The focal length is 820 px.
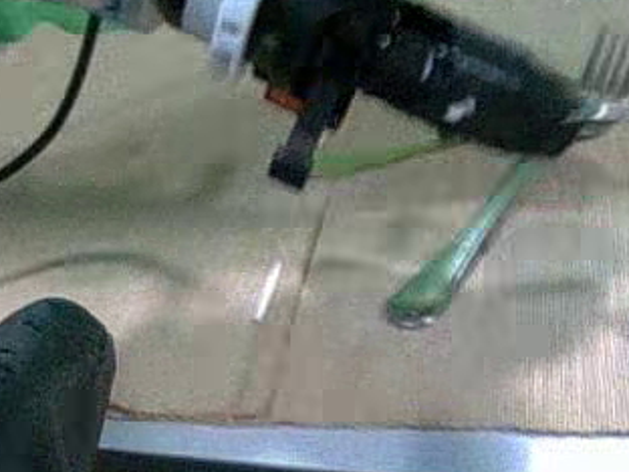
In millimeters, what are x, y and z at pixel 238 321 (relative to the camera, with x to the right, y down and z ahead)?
(-28, 33, 306)

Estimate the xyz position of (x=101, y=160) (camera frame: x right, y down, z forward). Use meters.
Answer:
(-0.109, -0.038, 0.422)

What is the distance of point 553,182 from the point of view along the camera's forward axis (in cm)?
32.4

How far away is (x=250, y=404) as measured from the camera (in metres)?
0.274

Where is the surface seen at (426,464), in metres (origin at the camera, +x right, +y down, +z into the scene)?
(0.033, 0.069, 0.242)

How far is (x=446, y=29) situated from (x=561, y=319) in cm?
10.4

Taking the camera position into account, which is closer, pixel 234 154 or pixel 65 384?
pixel 65 384

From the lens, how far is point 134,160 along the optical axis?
16.34 inches

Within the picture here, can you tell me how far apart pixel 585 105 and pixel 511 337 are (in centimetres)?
9.7

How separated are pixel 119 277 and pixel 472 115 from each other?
16.0 centimetres

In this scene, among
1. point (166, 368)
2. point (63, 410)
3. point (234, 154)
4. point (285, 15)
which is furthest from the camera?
point (234, 154)

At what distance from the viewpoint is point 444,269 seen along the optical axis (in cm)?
30.2

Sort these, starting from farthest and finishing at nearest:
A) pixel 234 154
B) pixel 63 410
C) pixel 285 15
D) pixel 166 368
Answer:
1. pixel 234 154
2. pixel 166 368
3. pixel 285 15
4. pixel 63 410

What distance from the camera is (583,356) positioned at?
259 millimetres

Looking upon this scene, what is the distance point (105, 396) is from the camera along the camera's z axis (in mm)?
99

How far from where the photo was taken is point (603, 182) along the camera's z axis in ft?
1.043

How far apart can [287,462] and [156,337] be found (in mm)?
82

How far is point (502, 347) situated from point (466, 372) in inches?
0.60

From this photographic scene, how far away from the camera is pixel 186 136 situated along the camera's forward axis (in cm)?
42.1

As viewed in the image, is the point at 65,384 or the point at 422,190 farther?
the point at 422,190

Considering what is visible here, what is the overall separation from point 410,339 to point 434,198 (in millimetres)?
76

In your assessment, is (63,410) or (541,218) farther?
(541,218)

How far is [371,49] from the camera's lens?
0.853 feet
